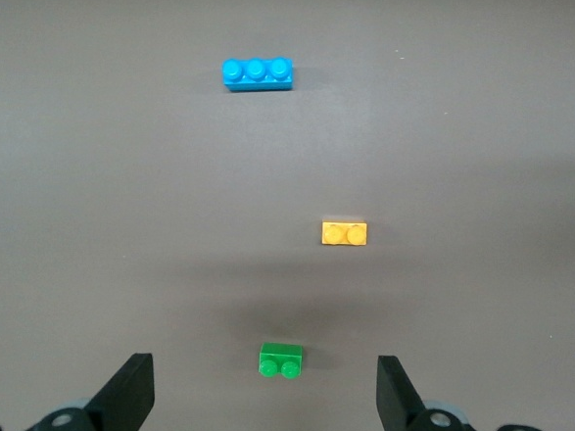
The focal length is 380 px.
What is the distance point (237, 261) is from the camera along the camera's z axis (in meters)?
0.586

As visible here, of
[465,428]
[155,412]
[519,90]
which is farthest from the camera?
[155,412]

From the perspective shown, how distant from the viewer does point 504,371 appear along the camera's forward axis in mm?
589

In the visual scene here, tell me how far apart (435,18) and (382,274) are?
14.94 inches

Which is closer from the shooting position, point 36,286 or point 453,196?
point 453,196

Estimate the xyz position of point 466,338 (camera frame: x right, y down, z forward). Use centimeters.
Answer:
(28.1, 19.3, 58.6)

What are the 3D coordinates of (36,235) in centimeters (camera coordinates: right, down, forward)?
(-39.3, 3.2, 59.4)

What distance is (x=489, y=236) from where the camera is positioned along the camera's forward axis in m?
0.567

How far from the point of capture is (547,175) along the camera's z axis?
21.84 inches

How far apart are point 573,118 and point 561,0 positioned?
16.3 cm

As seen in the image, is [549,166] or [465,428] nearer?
[465,428]

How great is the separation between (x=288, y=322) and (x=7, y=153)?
504mm

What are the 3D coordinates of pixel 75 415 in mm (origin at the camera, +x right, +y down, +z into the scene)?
(-62, 58, 109)

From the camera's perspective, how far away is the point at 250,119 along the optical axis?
56.3 cm

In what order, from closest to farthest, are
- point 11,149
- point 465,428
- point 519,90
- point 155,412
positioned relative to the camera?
point 465,428 → point 519,90 → point 11,149 → point 155,412

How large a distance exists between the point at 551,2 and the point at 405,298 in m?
0.469

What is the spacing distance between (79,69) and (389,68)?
45.5cm

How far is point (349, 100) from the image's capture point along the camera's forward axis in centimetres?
55.4

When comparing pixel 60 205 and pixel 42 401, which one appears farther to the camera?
pixel 42 401

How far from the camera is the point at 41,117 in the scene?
0.573 metres

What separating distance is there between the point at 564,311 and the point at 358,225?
14.05 inches

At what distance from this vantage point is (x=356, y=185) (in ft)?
1.860

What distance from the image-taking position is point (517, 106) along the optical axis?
0.546m
